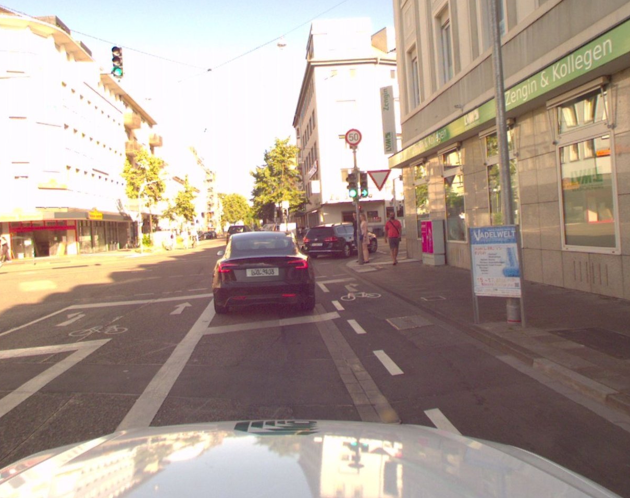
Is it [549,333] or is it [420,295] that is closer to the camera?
[549,333]

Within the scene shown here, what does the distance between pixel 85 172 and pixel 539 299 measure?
38.9 meters

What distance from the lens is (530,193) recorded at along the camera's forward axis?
401 inches

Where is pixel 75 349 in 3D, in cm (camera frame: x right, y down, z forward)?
(-323, 132, 653)

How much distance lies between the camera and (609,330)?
598 cm

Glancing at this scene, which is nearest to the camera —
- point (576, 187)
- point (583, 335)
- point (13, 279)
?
point (583, 335)

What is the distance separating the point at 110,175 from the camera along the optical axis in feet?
151

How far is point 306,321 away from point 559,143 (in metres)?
5.29

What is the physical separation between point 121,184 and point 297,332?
1851 inches

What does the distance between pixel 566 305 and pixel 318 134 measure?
4072cm

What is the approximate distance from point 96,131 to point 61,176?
9289 millimetres

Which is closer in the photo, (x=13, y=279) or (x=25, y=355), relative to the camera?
(x=25, y=355)

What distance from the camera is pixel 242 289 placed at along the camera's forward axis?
830 centimetres

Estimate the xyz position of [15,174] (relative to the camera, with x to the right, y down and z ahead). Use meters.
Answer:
(-20.41, -4.93, 32.21)

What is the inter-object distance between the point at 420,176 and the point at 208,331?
1182 centimetres

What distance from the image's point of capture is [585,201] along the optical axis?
8.88 metres

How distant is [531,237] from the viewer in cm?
1025

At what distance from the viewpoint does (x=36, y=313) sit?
9.86 meters

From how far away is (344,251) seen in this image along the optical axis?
69.0 feet

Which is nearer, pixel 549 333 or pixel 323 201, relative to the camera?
pixel 549 333

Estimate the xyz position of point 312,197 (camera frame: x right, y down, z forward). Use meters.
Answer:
(-0.65, -5.72, 56.60)

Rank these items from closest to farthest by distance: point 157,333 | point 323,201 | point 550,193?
1. point 157,333
2. point 550,193
3. point 323,201

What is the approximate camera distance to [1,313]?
1015 centimetres
